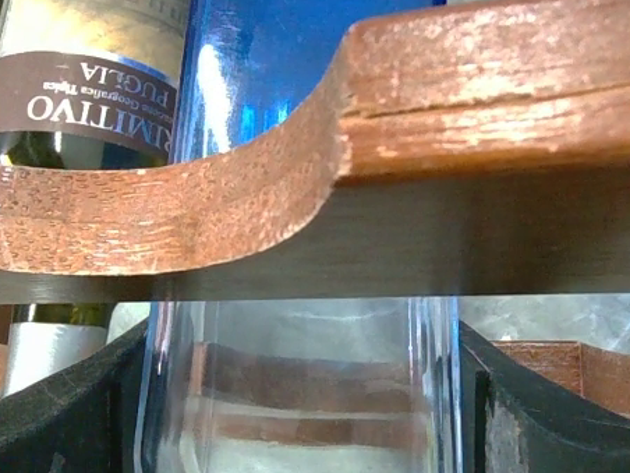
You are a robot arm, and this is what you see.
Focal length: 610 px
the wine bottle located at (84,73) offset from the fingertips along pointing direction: 0.076 meters
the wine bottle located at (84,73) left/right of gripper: Left
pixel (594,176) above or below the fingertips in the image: Above
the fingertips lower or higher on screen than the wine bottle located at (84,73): Lower
